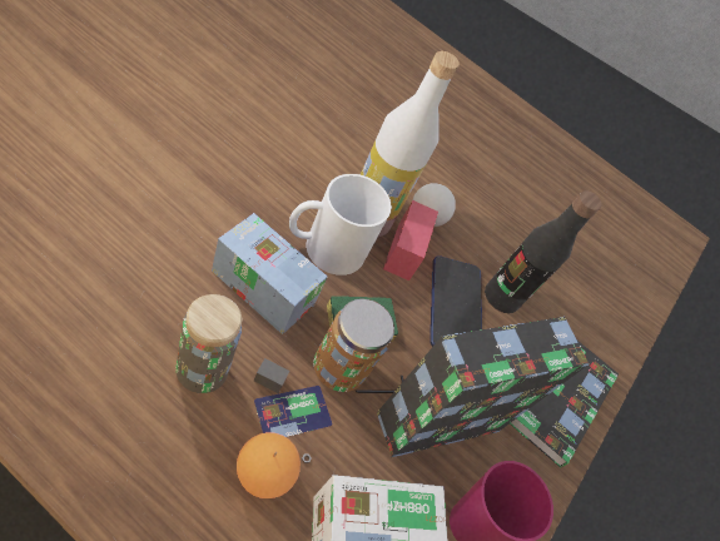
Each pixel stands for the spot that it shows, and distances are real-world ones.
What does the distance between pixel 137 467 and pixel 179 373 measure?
0.11 metres

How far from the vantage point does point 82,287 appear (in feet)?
2.59

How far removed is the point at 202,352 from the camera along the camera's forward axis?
2.199 feet

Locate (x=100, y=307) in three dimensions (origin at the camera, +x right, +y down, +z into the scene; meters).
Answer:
(-0.316, 0.045, 0.781)

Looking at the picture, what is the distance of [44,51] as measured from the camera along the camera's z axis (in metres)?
0.98

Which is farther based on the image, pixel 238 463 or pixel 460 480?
pixel 460 480

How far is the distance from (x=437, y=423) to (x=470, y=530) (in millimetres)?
123

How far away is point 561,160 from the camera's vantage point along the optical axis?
1215mm

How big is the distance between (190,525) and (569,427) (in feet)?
1.64

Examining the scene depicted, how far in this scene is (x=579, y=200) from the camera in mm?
802

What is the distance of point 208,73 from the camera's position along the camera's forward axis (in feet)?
3.49

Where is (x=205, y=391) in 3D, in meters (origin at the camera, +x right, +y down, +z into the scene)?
(-0.180, 0.141, 0.751)

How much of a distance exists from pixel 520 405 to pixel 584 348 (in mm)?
245

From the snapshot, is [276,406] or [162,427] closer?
[162,427]

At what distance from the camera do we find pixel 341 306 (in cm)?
85.8

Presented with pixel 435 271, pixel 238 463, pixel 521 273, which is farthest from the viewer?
pixel 435 271

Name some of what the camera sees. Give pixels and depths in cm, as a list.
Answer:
- ball [437,200]: 96.9 cm
- card [293,412]: 78.1 cm
- box [478,383]: 63.2 cm
- jar [353,345]: 72.2 cm

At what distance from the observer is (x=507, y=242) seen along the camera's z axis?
1053mm
